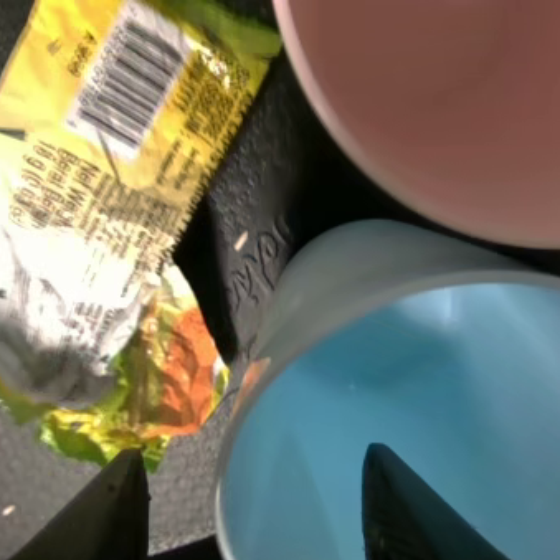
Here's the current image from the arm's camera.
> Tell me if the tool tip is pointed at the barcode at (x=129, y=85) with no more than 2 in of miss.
no
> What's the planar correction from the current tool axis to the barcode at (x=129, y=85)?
left by 1.1 in; up by 2.5 in
